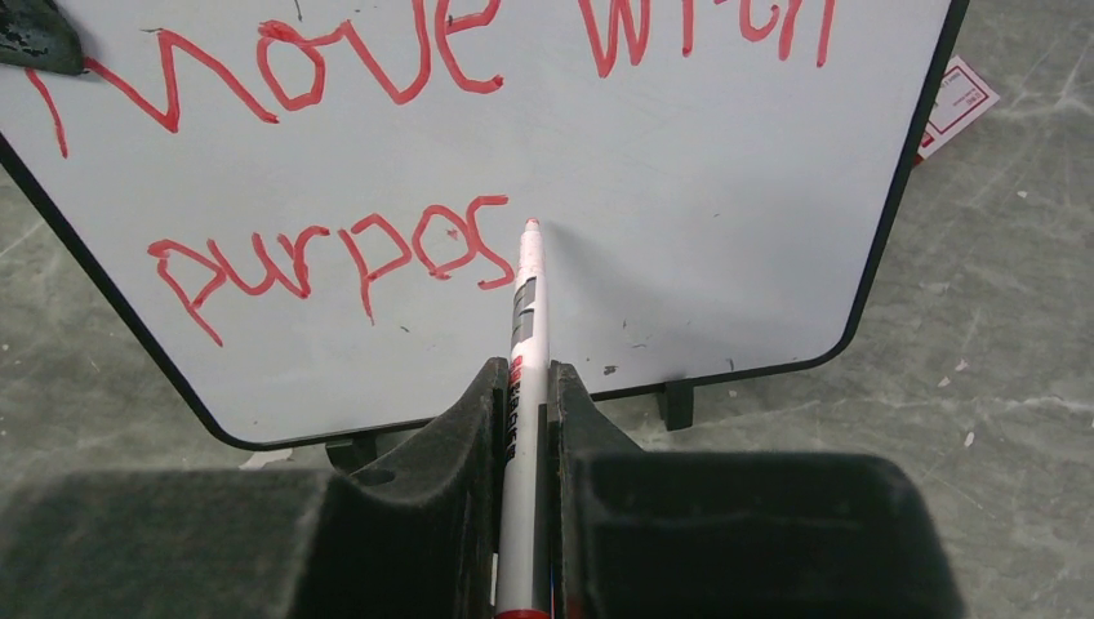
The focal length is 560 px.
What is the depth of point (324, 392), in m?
0.246
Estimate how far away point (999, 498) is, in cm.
28.9
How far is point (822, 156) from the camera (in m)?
0.201
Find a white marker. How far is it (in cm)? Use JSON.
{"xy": [521, 544], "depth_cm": 9.9}
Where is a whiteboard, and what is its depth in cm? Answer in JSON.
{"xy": [363, 128], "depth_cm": 17.7}
